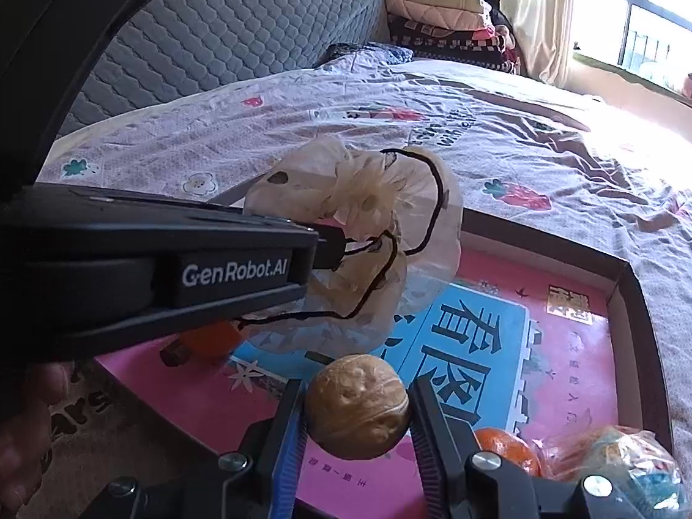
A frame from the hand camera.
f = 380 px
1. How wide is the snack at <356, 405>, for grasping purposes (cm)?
3.1 centimetres
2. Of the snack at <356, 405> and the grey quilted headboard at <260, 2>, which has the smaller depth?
the snack
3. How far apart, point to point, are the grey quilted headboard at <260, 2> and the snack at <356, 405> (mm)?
1146 millimetres
